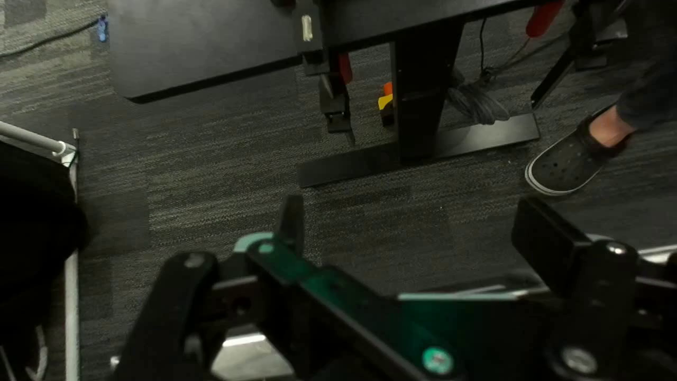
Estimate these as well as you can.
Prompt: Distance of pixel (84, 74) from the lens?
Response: The depth is 145 cm.

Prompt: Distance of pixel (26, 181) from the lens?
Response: The depth is 107 cm.

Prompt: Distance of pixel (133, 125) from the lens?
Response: The depth is 136 cm.

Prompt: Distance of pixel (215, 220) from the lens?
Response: The depth is 122 cm.

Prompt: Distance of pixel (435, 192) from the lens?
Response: The depth is 111 cm.

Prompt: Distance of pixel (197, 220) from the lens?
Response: The depth is 123 cm.

